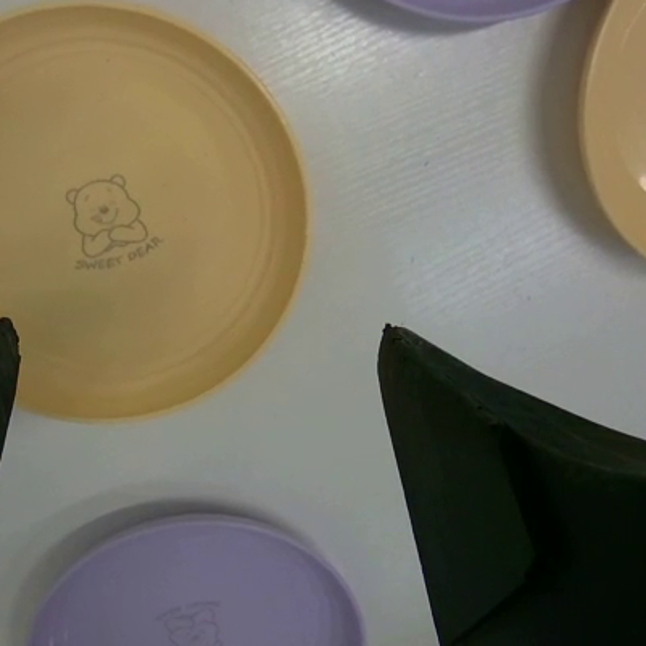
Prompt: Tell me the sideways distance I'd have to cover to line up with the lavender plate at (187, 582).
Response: 19 mm left

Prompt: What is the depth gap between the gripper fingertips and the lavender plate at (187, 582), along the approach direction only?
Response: 13 mm

